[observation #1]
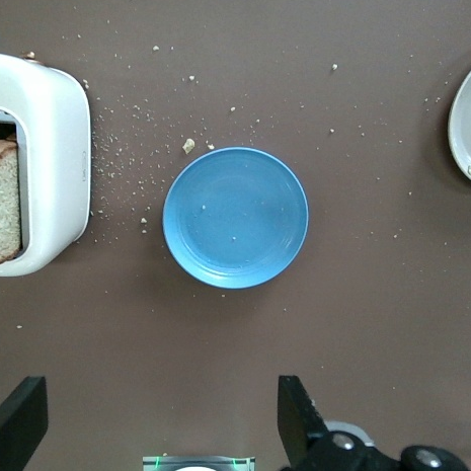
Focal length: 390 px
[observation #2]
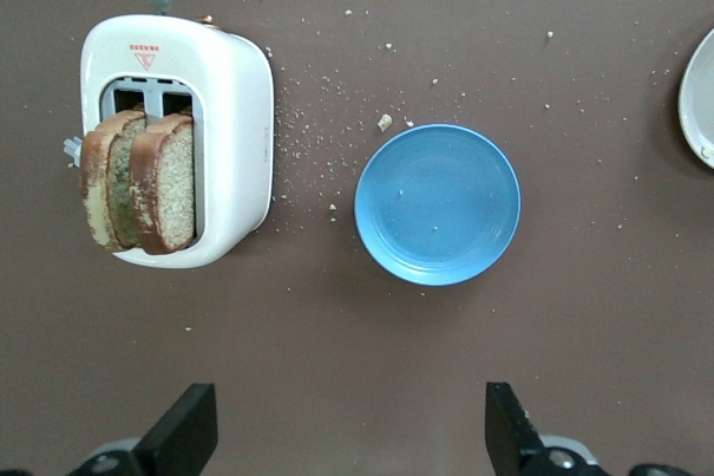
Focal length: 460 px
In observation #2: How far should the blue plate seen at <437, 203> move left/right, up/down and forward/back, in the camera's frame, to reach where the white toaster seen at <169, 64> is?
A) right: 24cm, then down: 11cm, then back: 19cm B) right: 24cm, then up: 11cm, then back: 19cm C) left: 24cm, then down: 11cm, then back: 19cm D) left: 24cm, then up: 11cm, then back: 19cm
D) left: 24cm, then up: 11cm, then back: 19cm
